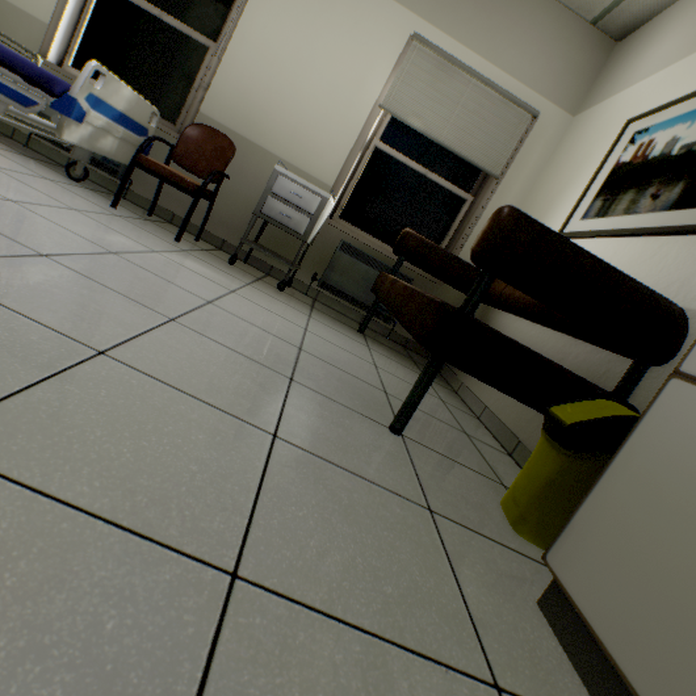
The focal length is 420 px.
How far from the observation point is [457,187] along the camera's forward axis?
13.3 feet

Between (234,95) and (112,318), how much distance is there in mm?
3153

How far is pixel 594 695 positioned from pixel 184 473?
905 mm

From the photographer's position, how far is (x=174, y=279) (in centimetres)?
212

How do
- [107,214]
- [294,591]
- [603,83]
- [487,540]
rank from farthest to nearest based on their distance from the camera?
1. [603,83]
2. [107,214]
3. [487,540]
4. [294,591]

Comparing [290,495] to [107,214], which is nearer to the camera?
[290,495]

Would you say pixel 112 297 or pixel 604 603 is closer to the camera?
pixel 604 603

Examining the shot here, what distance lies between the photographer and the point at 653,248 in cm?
207

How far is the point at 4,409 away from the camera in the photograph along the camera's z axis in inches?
29.3

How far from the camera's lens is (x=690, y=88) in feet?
7.83

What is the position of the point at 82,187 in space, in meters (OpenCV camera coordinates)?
(-2.07, -1.25, 3.20)

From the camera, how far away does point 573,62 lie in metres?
3.66

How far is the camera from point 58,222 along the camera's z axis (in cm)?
198

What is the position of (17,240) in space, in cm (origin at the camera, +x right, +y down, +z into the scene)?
(-120, -39, 150)

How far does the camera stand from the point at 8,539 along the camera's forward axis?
55cm

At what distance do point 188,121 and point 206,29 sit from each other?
33.7 inches

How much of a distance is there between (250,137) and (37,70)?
173 cm

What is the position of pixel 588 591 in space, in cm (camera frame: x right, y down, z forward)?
(50, 50, 90)

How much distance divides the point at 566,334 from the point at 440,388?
1105mm

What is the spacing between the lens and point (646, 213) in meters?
2.22

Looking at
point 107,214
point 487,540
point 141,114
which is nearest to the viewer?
point 487,540

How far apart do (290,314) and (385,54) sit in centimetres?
258

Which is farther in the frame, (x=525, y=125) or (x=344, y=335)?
(x=525, y=125)
